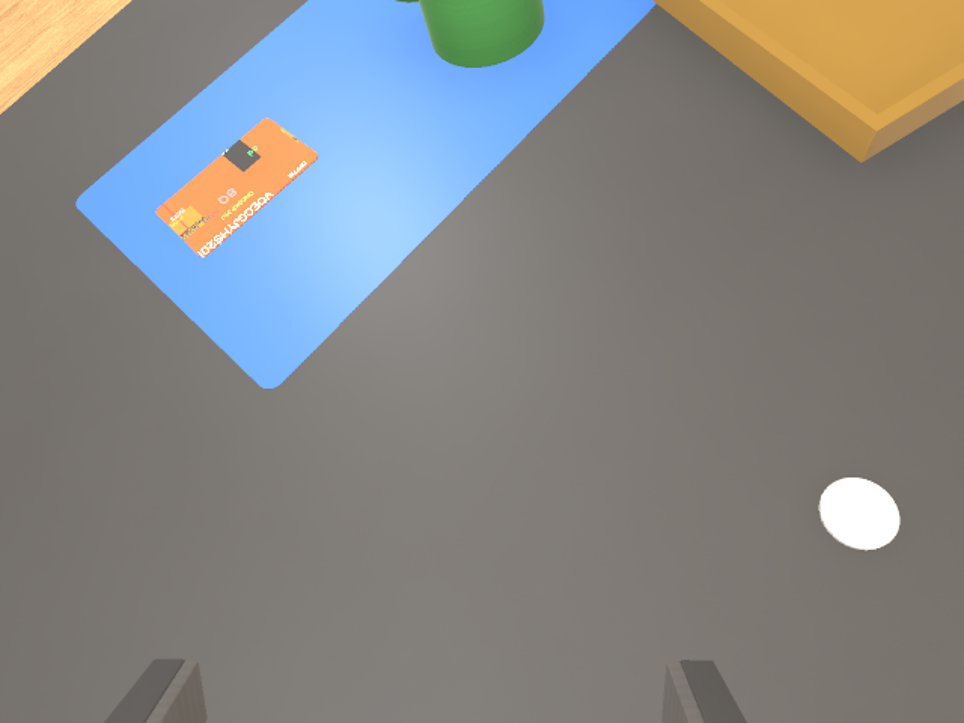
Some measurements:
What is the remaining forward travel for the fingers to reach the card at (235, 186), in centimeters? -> Roughly 28.1 centimeters
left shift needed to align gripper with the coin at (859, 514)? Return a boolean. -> False
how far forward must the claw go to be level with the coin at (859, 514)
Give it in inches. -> Roughly 4.5 inches
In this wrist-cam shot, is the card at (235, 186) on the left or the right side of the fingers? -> Left
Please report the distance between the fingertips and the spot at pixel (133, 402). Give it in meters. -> Roughly 0.261 meters
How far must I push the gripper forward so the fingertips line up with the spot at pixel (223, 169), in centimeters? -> Roughly 29.2 centimeters
